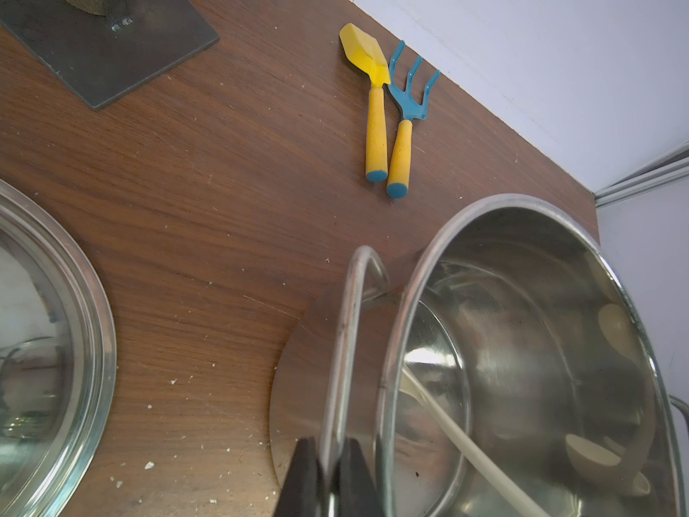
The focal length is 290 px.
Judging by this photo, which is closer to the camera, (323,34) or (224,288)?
(224,288)

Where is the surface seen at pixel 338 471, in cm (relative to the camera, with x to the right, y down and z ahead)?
(-0.2, 5.5, 7.8)

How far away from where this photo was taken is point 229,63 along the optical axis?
31.2 cm

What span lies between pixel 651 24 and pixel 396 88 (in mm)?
378

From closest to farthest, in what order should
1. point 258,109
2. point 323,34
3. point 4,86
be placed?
point 4,86, point 258,109, point 323,34

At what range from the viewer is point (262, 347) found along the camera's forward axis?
0.255 metres

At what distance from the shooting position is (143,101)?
25.3 cm

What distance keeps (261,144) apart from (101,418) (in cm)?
26.1

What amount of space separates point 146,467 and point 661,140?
95.4 centimetres

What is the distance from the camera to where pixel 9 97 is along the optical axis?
202 millimetres

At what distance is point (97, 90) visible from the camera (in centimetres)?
23.4

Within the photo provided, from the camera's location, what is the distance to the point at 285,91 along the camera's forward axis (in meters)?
0.344

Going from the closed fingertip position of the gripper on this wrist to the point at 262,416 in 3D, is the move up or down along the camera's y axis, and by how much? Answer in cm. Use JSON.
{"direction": "down", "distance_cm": 7.3}

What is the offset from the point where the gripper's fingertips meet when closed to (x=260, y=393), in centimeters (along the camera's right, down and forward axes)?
(-6.8, 5.6, 15.1)

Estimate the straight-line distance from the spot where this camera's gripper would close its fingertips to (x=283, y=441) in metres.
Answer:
0.167

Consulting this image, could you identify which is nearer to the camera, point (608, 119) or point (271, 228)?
point (271, 228)

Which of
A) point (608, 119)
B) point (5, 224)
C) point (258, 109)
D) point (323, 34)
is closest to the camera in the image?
point (5, 224)

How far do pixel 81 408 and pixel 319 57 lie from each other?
425mm

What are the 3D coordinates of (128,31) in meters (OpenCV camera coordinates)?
(-0.198, -0.194, 0.259)

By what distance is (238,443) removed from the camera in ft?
0.740

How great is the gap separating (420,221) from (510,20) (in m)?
0.315

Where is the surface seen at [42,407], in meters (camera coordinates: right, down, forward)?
(-0.195, 0.090, 0.169)

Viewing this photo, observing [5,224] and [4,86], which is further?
[4,86]

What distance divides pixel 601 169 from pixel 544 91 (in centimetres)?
28.6

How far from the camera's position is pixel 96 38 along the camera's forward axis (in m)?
0.242

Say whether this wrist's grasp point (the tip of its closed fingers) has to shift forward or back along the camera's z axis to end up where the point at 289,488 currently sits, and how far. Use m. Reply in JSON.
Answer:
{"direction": "back", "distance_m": 0.026}

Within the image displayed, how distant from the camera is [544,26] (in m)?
0.465
